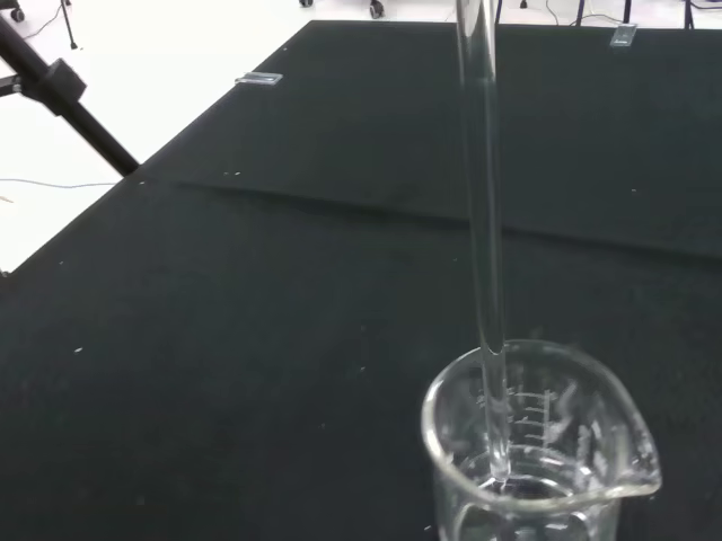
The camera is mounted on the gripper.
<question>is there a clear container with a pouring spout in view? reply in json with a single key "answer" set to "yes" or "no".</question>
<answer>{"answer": "yes"}</answer>
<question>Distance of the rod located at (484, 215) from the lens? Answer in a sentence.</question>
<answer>That's 465 mm.</answer>
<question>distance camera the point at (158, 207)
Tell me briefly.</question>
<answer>Roughly 531 mm from the viewpoint.</answer>
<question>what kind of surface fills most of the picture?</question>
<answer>a black, cloth-like tabletop</answer>
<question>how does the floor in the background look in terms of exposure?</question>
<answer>very bright, overexposed</answer>
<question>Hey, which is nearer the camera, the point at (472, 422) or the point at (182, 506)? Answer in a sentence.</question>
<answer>The point at (472, 422) is in front.</answer>
